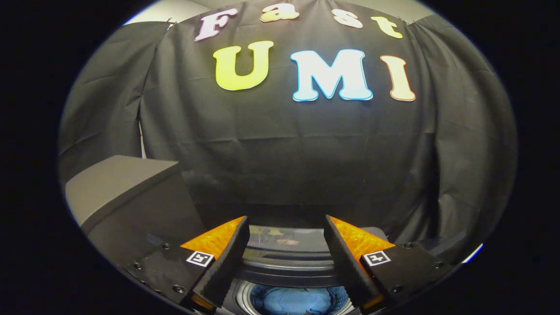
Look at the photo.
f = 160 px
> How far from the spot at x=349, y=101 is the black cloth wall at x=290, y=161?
roughly 331 mm
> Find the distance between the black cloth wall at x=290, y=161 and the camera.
roughly 582 mm
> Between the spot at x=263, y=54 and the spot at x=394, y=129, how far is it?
roughly 610 mm
